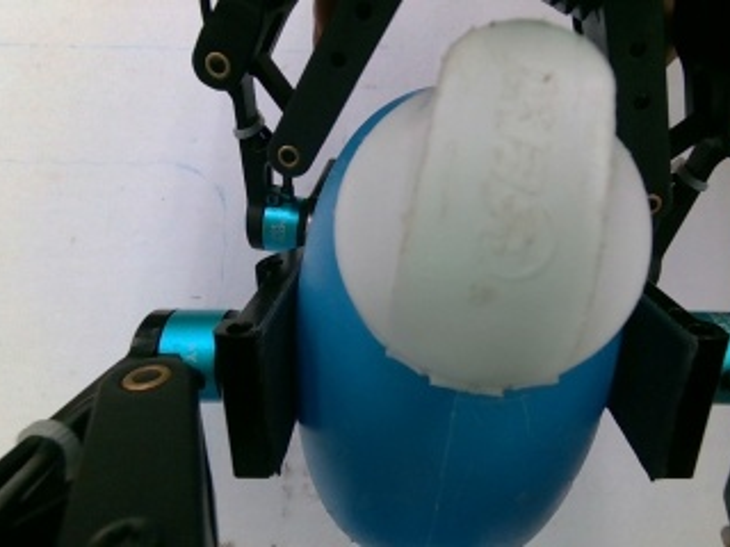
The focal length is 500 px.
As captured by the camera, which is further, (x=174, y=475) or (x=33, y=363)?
(x=33, y=363)

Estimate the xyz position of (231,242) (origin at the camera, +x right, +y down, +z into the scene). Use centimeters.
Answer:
(-7.2, -1.7, 27.8)

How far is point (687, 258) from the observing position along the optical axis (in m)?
0.268

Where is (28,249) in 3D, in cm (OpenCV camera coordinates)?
(-18.1, -1.3, 28.1)

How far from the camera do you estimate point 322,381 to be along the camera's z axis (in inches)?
3.26

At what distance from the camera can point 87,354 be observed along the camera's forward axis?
27.0 cm

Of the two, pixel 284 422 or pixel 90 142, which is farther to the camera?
pixel 90 142

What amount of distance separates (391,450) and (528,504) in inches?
1.06

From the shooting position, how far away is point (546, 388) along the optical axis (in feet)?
0.239

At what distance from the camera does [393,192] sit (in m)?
0.068

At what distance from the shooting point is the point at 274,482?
0.255m

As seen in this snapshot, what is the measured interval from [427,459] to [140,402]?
0.138ft

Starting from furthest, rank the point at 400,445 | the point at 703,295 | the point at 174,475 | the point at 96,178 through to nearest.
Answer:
the point at 96,178 → the point at 703,295 → the point at 400,445 → the point at 174,475

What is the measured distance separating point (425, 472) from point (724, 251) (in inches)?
10.87

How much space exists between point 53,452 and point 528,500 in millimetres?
71

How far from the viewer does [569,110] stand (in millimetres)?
56

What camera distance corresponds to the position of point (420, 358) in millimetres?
65

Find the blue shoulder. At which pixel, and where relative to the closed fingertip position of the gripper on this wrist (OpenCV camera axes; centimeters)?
(457, 456), offset (-0.4, 2.1, -3.6)

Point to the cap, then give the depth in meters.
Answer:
(496, 194), 0.057 meters
